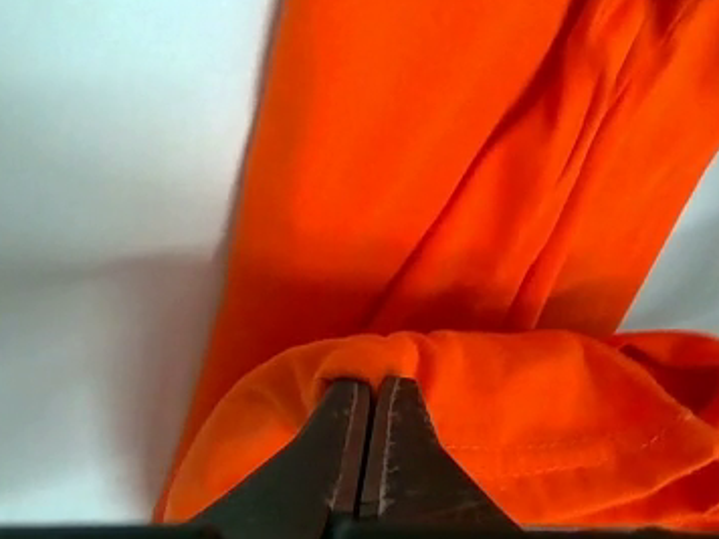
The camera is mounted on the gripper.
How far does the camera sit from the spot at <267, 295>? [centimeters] Its depth is about 21.6 centimeters.
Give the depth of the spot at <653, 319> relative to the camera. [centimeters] Somewhere near 37.0 centimeters.
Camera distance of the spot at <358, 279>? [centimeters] Approximately 23.2 centimeters.
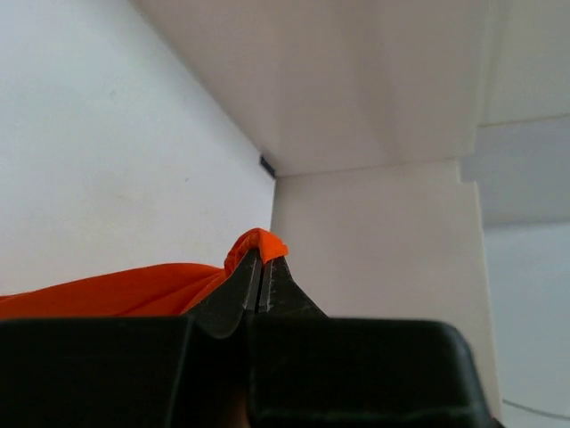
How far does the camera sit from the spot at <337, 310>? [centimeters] Its depth is about 89.7 centimeters.
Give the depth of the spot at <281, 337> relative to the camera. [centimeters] Somewhere near 3.3 centimeters.
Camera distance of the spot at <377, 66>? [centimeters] Approximately 66.2 centimeters.
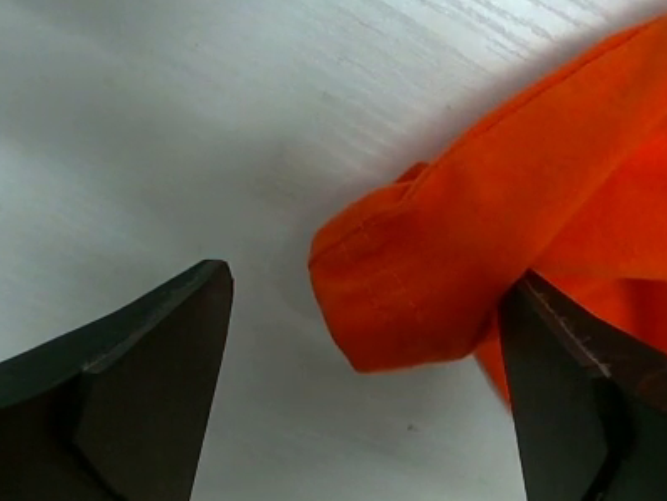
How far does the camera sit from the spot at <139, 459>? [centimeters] Its depth is about 10.3 centimeters.
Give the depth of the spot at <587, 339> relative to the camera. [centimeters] Somewhere near 9.6 centimeters.
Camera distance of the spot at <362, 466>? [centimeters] Approximately 18.5 centimeters.
